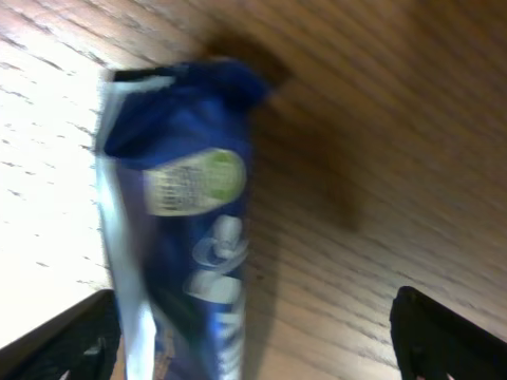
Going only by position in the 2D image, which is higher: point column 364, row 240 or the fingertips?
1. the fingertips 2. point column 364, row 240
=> 2
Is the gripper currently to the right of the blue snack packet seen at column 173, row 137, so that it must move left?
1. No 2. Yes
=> 2
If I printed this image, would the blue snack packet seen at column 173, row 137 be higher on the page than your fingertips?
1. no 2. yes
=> 2
